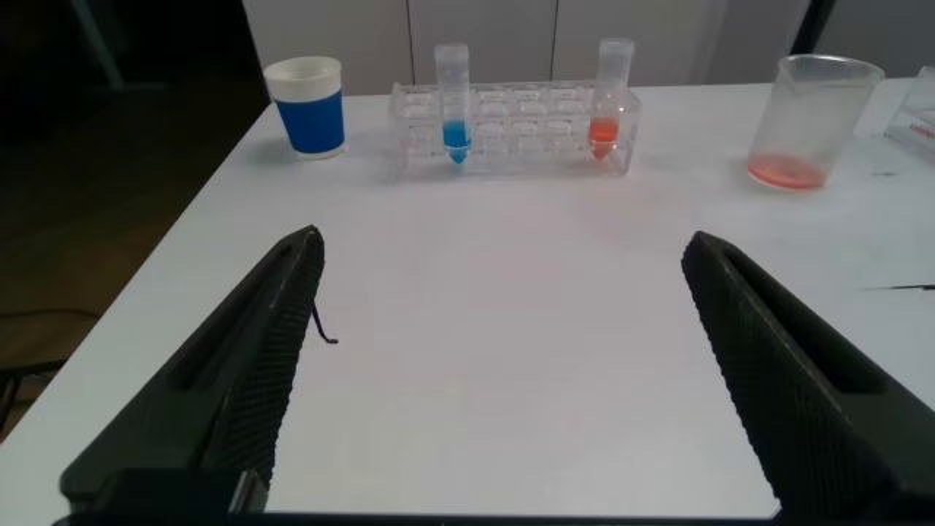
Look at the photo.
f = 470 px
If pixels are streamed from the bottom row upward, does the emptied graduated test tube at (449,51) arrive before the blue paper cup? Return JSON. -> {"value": "no"}
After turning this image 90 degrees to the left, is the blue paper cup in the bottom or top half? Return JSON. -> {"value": "bottom"}
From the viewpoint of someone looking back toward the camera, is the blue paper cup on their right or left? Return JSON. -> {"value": "right"}
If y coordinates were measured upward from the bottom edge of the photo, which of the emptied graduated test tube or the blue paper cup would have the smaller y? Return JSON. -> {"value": "the blue paper cup"}
